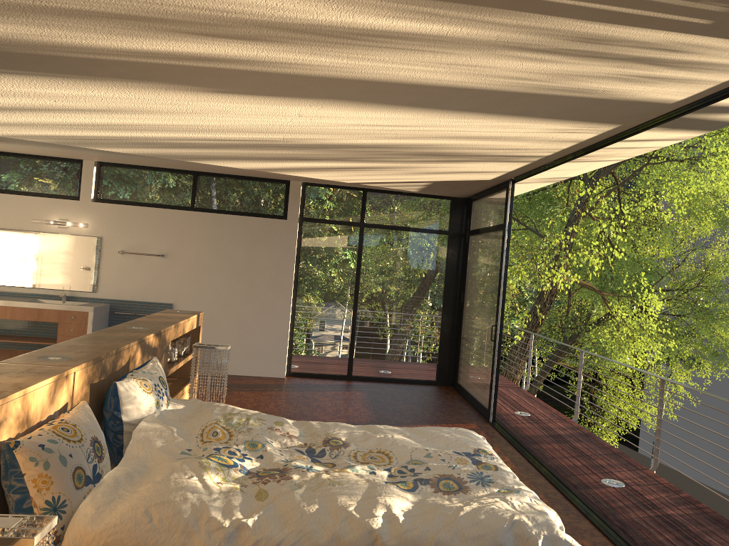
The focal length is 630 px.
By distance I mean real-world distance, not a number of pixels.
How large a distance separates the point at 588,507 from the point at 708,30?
3.22 metres

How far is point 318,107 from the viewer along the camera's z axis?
2800 mm

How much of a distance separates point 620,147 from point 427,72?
280cm

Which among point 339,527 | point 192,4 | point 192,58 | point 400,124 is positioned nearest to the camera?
point 192,4

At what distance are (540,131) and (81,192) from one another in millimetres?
6039

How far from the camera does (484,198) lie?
733cm

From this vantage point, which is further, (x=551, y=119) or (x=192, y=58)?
(x=551, y=119)

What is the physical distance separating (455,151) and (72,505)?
3090 mm

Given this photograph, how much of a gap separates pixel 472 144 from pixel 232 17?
8.30ft

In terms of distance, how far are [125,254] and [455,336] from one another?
4232 mm

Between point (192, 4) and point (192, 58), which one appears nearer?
point (192, 4)

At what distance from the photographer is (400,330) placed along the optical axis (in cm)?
819

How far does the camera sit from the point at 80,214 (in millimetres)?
7802

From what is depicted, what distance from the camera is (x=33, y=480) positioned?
215 cm

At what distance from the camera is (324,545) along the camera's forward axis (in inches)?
85.8

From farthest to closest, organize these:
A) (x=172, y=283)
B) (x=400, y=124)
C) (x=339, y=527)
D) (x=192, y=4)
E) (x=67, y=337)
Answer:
(x=172, y=283), (x=67, y=337), (x=400, y=124), (x=339, y=527), (x=192, y=4)

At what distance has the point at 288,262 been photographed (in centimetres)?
797

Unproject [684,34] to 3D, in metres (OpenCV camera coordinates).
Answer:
(1.08, -0.81, 2.05)

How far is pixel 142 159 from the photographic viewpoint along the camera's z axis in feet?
15.9

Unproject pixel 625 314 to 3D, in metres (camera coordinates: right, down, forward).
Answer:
(4.96, 0.79, 11.69)

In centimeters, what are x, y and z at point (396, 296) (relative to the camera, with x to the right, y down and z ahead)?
(42, 31, 818)

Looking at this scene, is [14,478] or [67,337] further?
[67,337]

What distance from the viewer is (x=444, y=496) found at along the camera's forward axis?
2.61m
